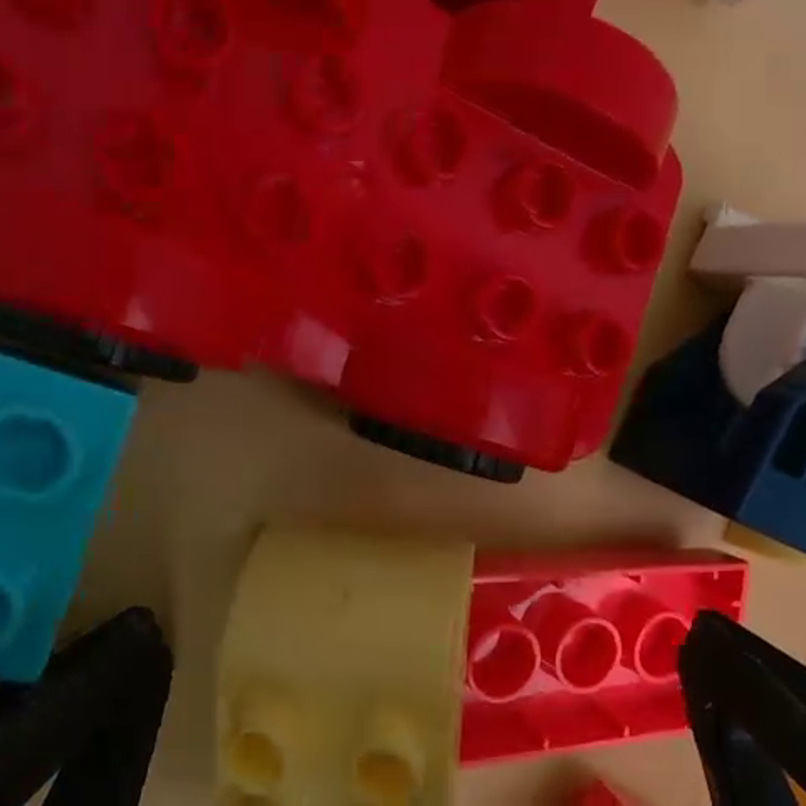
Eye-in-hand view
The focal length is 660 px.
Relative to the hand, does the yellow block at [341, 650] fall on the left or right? Left, as far as I can tell.
